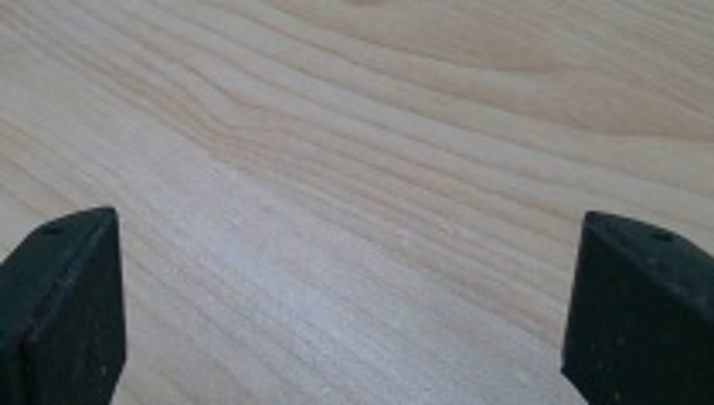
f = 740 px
Work out how much farther the spot at (552, 15) lies from the camera than the spot at (317, 226) does. Answer in inches. Answer: 2.2 inches
How far off is the spot at (90, 59) from whoever took this picture in inches? Answer: 7.8 inches
In terms of depth, which comes first from the camera: the spot at (270, 69) or the spot at (113, 321)? Answer: The spot at (113, 321)
camera to the spot at (137, 195) distance pls
Answer in inches. Answer: 6.6 inches
Estimate, in the real 3D scene, the distance from the spot at (413, 107) to the spot at (552, 15). Answer in inches. Answer: 2.3 inches
From the camera, how far is the spot at (413, 107) in inches? Answer: 7.6 inches
